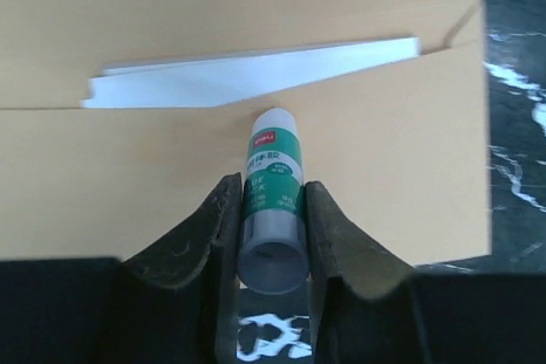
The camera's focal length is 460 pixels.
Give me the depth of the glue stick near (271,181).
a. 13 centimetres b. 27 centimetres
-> a. 13 centimetres
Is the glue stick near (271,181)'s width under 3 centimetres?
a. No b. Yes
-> b. Yes
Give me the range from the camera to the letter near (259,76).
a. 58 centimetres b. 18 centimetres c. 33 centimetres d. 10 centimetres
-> b. 18 centimetres
